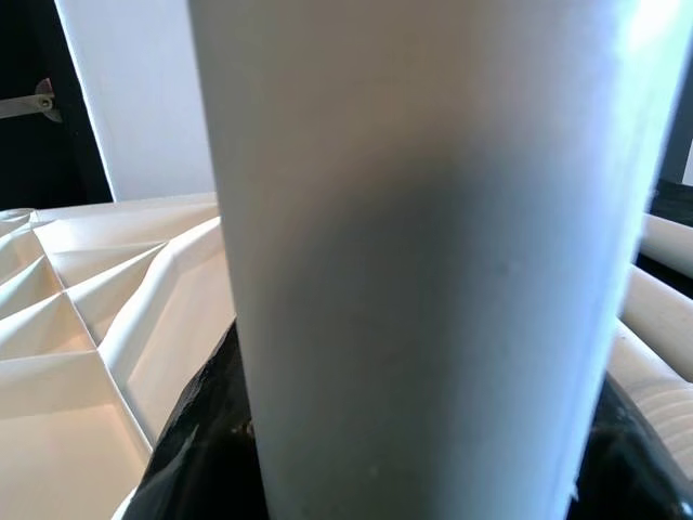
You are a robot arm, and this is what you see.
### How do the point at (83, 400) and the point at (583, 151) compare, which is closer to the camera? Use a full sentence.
Looking at the point at (83, 400) and the point at (583, 151), what sits nearer the lens is the point at (583, 151).

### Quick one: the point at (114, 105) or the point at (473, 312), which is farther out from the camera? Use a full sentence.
For the point at (473, 312) versus the point at (114, 105), the deeper object is the point at (114, 105).

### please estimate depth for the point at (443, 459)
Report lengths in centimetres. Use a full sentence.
By my estimate, the point at (443, 459) is 5.8cm from the camera.

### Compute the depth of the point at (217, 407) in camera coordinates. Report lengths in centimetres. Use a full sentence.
Seen from the camera, the point at (217, 407) lies at a depth of 6.2cm.

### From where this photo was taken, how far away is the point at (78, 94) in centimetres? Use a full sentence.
Relative to the camera, the point at (78, 94) sits at a depth of 59.0cm.

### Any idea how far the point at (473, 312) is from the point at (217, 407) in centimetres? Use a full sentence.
As the crow flies, the point at (473, 312) to the point at (217, 407) is 3.8cm.

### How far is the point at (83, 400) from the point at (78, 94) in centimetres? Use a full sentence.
A string stretched from the point at (83, 400) to the point at (78, 94) would measure 51.9cm.

